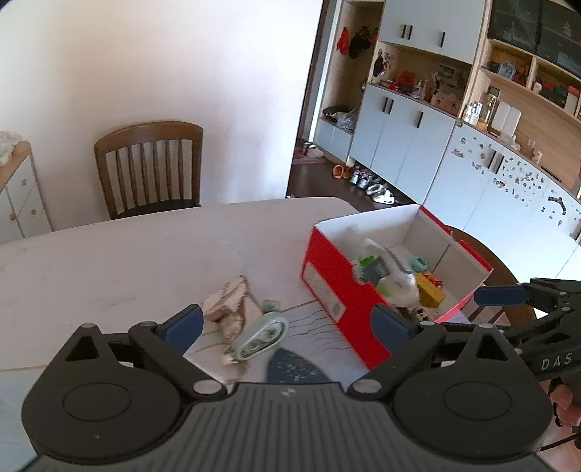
What distance is the surface at (445,442) from the camera at?
1) 0.02 m 2) 0.03 m
=> 2
Looking at this photo, what's the depth of the surface at (429,153)?
1) 1.86 m 2) 1.09 m 3) 3.18 m 4) 5.44 m
=> 1
Tell me how far into the scene the surface at (143,298) sits, measured from the camera.
1) 0.36 m 2) 0.52 m 3) 1.08 m 4) 0.75 m
=> 1
Tell me if the surface at (480,92) is farther away than the surface at (256,267).
1) No 2) Yes
=> 2
